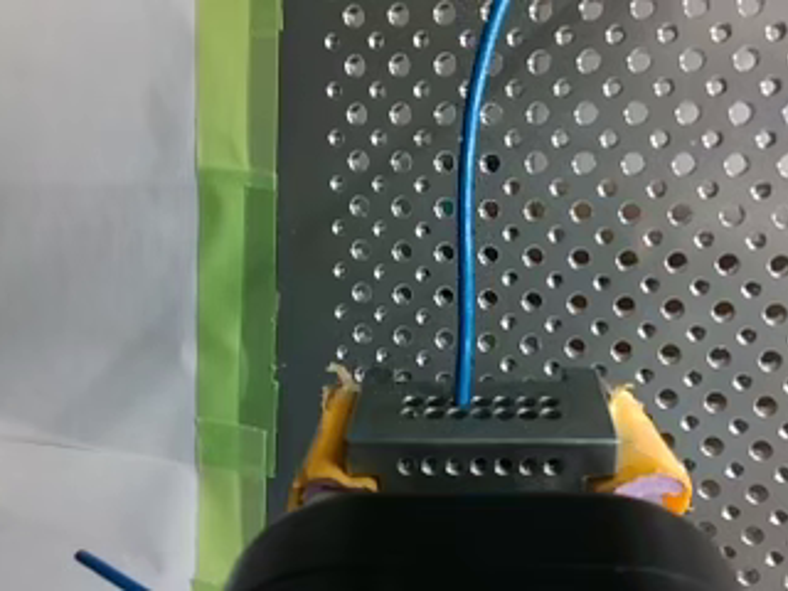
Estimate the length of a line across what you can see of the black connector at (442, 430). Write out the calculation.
Actual size: about 4.0 cm
Opposite edges: (350, 430), (611, 430)
Size in pixels = 611 - 350 = 261 px
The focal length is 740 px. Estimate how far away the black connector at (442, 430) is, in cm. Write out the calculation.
Depth = focal length * actual size / size in pixels = 740 * 4.0 / 261 = 11.3 cm
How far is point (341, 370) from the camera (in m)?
0.349
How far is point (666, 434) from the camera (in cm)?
33.2
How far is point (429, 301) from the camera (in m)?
0.339
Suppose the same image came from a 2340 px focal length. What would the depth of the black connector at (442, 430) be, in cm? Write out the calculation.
Depth = focal length * actual size / size in pixels = 2340 * 4.0 / 261 = 35.9 cm
